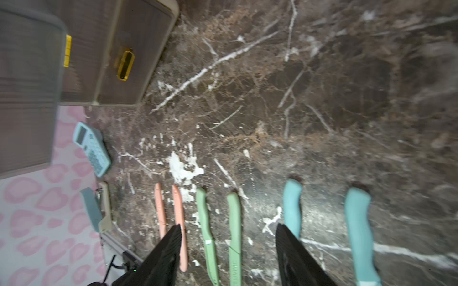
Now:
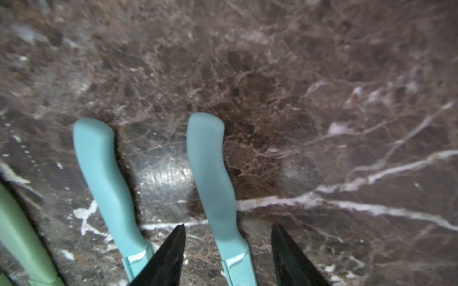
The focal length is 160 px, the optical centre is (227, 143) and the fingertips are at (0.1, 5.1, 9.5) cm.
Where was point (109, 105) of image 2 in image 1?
[301, 174]
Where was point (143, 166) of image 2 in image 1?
[311, 205]
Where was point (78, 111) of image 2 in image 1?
[285, 174]
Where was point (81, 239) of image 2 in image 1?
[261, 234]
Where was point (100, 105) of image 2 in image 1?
[296, 173]
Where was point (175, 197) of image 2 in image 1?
[327, 227]
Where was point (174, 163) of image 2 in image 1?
[331, 208]
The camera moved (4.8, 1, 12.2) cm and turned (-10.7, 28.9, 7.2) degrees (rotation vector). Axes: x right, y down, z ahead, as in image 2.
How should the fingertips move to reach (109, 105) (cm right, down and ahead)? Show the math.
In image 1: (301, 174)
Lens distortion: small
With the camera's turn undone = (301, 174) rotated by (10.7, -28.9, -7.2) degrees = (216, 138)
Disparity in x = 216 - 109 = 107 px
Pixels from centre = 216 - 227 = -11 px
Depth = (focal length * move right - pixels from centre * move ahead) / disparity = (160 * 4.8 - (-11) * 12.2) / 107 = (768 - (-134.2)) / 107 = 902.2 / 107 = 8.4 cm
Right of the camera = (x - centre x) * depth / focal length = (109 - 227) * 8.4 / 160 = -6.2 cm
Down from the camera = (y - centre y) * depth / focal length = (105 - 143) * 8.4 / 160 = -2.0 cm
From the fingertips = (right, down, depth) - fingertips = (-6.2, -2.0, 8.4) - (0.1, 5.1, 9.5) = (-6.3, -7.1, -1.1) cm
Would the fingertips close on that exact spot? no
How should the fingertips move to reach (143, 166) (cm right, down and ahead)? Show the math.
In image 1: (311, 205)
Lens distortion: small
With the camera's turn undone = (311, 205) rotated by (10.7, -28.9, -7.2) degrees = (226, 163)
Disparity in x = 226 - 143 = 83 px
Pixels from centre = 226 - 227 = -1 px
Depth = (focal length * move right - pixels from centre * move ahead) / disparity = (160 * 4.8 - (-1) * 12.2) / 83 = (768 - (-12.2)) / 83 = 780.2 / 83 = 9.4 cm
Right of the camera: about -4.9 cm
Down from the camera: about 1.2 cm
From the fingertips = (right, down, depth) - fingertips = (-4.9, 1.2, 9.4) - (0.1, 5.1, 9.5) = (-5.0, -3.9, -0.1) cm
Would the fingertips close on that exact spot? no
